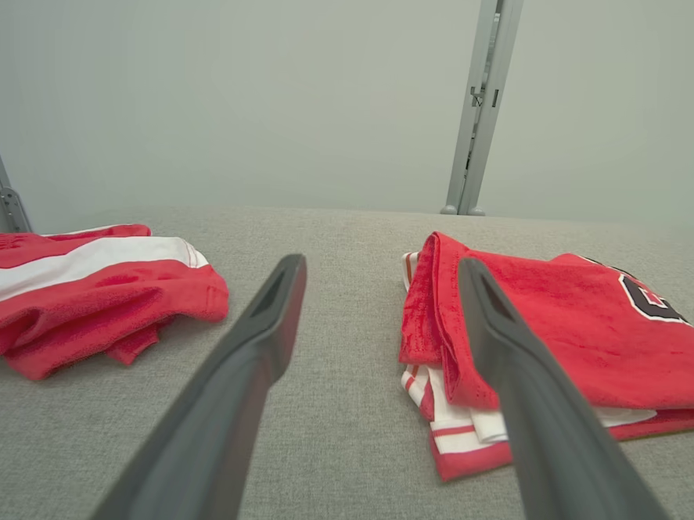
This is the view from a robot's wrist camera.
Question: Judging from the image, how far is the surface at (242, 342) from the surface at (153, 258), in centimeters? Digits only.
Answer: 27.7

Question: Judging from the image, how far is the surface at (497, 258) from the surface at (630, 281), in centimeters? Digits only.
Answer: 9.9

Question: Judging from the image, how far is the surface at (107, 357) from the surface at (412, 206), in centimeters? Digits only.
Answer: 71.7

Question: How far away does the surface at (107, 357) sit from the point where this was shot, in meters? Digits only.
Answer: 0.272

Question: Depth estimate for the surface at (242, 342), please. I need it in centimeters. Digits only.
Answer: 7.7

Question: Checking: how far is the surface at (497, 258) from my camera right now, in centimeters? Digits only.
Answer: 29.7

